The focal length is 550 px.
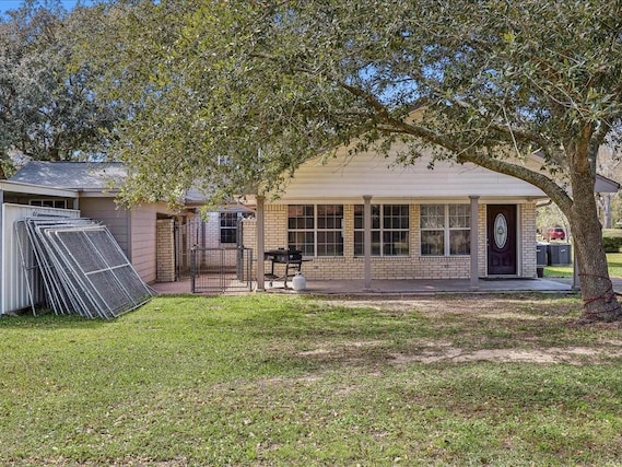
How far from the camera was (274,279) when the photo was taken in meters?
14.4

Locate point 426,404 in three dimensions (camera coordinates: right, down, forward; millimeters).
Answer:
(1008, 1484, 4735)

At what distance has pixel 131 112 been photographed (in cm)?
1234

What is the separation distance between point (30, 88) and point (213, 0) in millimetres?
13754

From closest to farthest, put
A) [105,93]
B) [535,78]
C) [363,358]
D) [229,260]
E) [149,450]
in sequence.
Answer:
[149,450] < [535,78] < [363,358] < [105,93] < [229,260]

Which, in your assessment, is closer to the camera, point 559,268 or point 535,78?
point 535,78

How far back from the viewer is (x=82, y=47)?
9192 mm

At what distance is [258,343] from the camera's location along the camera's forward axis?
740cm

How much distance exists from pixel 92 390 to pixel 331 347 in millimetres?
3097

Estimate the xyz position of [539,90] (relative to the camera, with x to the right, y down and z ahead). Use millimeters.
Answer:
(2377, -1490, 5655)

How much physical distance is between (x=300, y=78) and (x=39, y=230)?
6052 millimetres

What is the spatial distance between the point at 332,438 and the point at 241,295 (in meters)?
8.53

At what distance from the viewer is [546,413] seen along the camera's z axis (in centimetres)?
447

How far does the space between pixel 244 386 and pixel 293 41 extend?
12.8 feet

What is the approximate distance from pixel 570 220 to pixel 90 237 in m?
9.05

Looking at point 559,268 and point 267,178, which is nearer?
point 267,178

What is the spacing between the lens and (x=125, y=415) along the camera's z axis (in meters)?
4.53

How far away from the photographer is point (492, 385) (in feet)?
17.2

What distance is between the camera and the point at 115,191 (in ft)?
40.1

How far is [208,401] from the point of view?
4.87 m

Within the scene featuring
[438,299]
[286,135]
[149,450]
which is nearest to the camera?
[149,450]

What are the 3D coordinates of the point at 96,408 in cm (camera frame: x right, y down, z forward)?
(-185, 151, 471)

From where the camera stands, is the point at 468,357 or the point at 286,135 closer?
the point at 468,357
